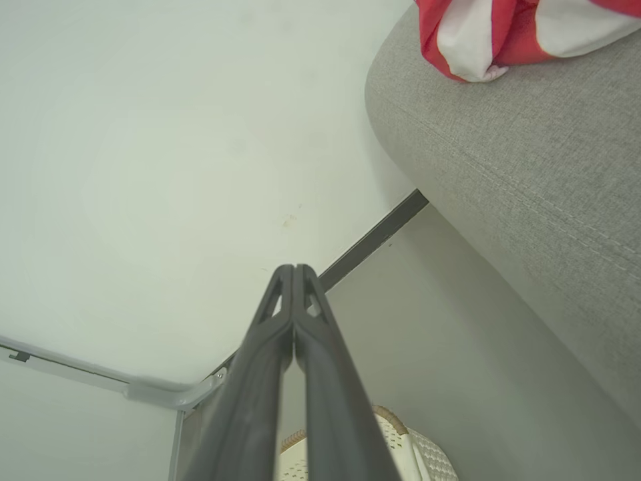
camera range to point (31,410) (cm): 65.1
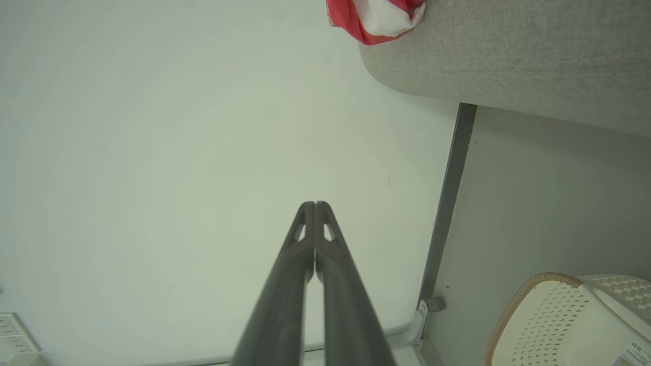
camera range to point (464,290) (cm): 71.2
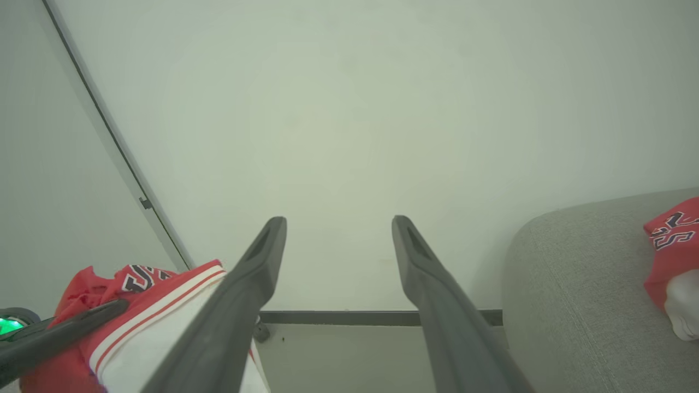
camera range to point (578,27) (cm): 36.1
